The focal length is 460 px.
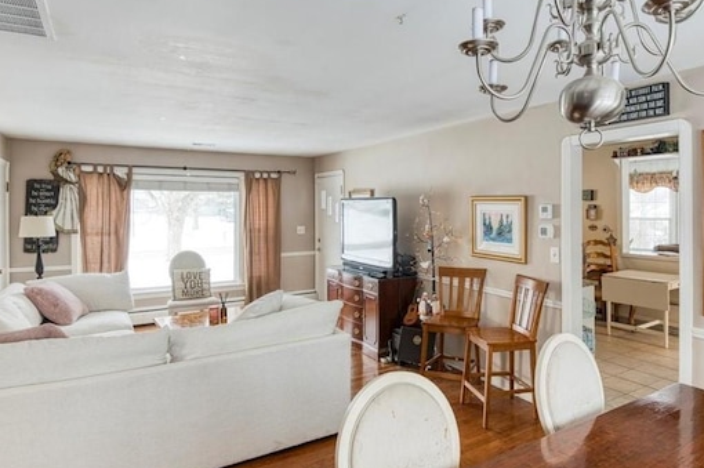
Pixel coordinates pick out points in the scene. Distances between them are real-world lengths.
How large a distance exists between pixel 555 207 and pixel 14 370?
11.4 ft

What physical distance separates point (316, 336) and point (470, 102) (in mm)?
2086

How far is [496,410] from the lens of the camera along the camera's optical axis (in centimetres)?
345

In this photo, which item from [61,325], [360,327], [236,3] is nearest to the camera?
[236,3]

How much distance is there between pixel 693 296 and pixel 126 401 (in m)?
3.17

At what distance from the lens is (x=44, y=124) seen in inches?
178

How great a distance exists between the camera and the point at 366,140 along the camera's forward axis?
536 cm

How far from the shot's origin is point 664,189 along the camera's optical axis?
17.8 feet

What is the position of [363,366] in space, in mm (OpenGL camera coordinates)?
(116, -1278, -4408)

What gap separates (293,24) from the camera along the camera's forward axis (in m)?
2.09

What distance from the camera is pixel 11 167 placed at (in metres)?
5.35

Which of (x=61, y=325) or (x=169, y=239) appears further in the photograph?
(x=169, y=239)

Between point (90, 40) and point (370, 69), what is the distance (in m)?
1.44

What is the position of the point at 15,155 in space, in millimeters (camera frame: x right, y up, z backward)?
(-3798, 884, -5381)

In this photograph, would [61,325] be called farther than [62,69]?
Yes

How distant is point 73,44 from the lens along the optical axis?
2.37 metres

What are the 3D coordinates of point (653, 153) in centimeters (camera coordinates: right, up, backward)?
(352, 93, -534)

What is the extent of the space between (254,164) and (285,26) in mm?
4750

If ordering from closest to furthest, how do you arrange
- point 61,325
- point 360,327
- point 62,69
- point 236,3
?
point 236,3 → point 62,69 → point 61,325 → point 360,327

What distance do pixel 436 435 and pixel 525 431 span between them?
207 centimetres

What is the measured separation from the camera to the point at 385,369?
4.32 m

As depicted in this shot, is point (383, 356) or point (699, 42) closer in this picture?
point (699, 42)

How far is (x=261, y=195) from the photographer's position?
266 inches
